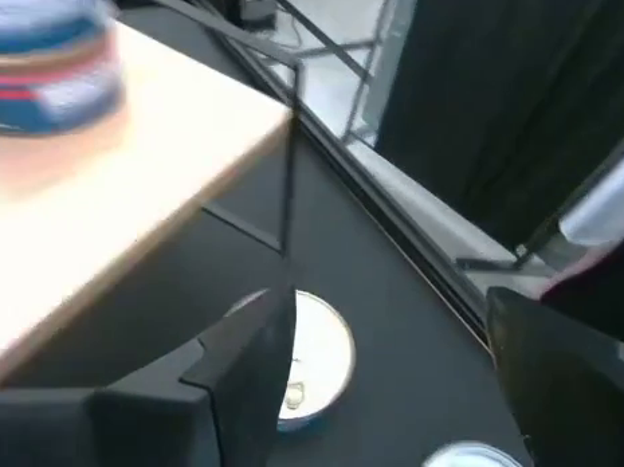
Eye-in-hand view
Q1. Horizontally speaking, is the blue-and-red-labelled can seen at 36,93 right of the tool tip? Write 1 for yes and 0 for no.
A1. 0

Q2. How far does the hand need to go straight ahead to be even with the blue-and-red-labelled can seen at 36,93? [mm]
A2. 106 mm

